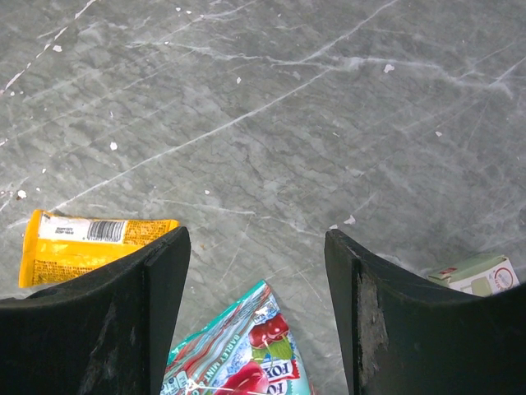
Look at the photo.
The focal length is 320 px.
the yellow packet offset from the fingertips along pointing direction: 5.5 cm
the yellow packet side relative to gripper (left/right): Left
the candy bag @ 245,353 from gripper fingertips: 14.8 cm
